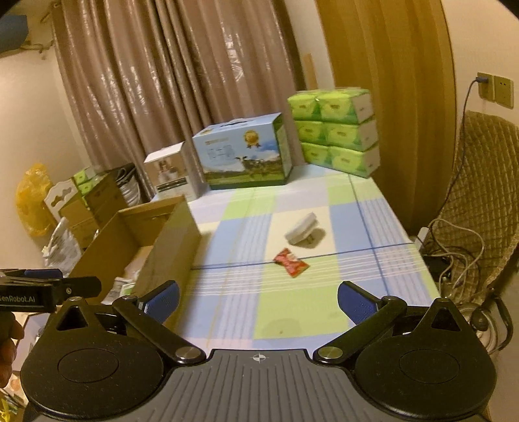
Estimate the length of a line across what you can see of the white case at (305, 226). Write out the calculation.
True size: about 7.9 cm
Edge pixels: (288, 243), (316, 218)
Apparent size = sqrt((316 - 288)^2 + (243 - 218)^2) = 38 px
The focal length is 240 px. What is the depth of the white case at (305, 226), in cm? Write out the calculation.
Distance = focal length * true size / apparent size = 240 * 7.9 / 38 = 49.9 cm
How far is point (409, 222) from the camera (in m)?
0.931
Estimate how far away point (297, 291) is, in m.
0.415
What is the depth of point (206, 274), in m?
0.507
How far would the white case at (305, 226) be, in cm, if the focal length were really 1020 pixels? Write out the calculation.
Distance = focal length * true size / apparent size = 1020 * 7.9 / 38 = 212.1 cm
